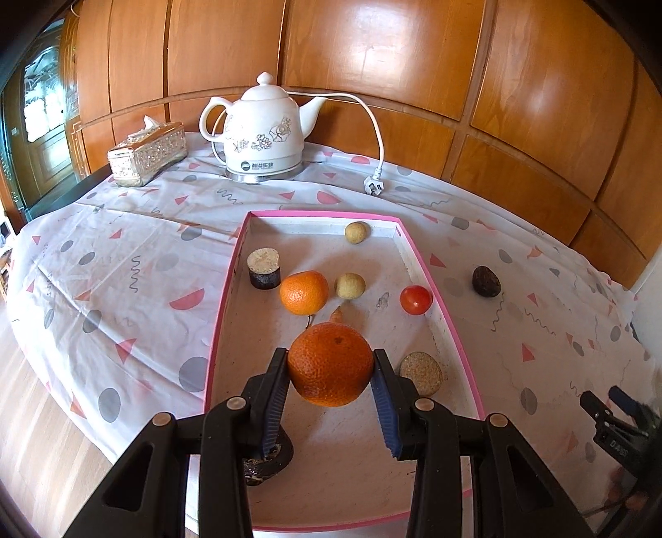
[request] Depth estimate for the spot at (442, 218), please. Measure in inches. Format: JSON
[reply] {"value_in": 14.3}
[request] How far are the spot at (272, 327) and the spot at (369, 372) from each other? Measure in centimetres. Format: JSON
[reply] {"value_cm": 12.7}
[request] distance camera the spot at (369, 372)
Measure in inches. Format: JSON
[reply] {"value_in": 4.0}
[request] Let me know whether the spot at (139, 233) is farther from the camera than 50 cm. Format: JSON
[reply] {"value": false}
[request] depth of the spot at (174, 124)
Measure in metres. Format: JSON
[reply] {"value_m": 0.413}
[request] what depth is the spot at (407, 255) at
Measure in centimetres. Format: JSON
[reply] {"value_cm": 28.0}
